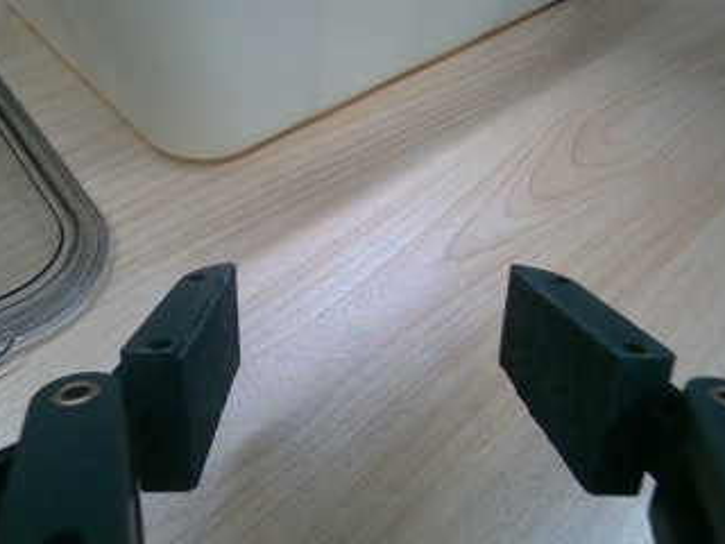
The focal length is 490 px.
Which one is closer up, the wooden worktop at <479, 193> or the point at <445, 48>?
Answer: The wooden worktop at <479, 193>
